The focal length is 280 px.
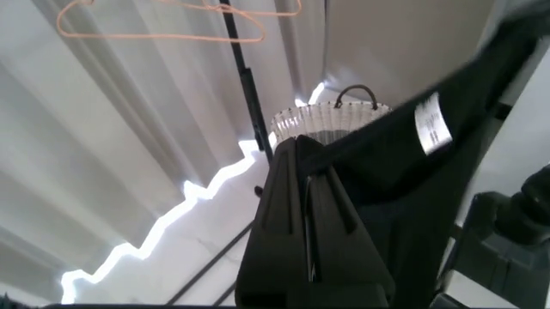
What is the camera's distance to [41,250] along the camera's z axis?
0.974m

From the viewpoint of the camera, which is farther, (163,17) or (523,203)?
(163,17)

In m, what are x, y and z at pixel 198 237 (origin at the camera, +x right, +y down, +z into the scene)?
(-0.333, 0.360, 1.233)

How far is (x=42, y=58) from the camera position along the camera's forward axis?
0.762 meters

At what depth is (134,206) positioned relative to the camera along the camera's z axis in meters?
1.150

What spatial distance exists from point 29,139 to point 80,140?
0.423 feet

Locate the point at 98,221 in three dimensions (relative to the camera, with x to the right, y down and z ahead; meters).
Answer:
(-0.675, 0.251, 1.066)

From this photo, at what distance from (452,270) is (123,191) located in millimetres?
1091

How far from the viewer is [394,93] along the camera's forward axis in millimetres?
1511

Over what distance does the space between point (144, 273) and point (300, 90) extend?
1197mm

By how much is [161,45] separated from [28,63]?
0.371 meters

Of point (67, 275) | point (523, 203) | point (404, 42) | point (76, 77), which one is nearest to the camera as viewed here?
point (523, 203)

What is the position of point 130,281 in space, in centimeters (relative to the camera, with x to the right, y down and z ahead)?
(-58.7, 51.7, 113.4)

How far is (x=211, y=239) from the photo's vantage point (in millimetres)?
1223

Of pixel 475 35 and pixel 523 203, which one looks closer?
pixel 523 203

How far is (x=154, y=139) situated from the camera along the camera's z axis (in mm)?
1094

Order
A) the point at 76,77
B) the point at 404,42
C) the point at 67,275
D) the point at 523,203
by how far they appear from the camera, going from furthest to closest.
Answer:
the point at 404,42
the point at 67,275
the point at 76,77
the point at 523,203

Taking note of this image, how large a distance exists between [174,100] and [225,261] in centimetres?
67.6

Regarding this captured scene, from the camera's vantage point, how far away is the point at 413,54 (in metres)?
1.332

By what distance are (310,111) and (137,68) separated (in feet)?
2.030

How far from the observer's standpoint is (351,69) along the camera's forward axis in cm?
163.0

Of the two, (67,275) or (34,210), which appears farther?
(67,275)

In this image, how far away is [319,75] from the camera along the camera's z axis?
1713mm
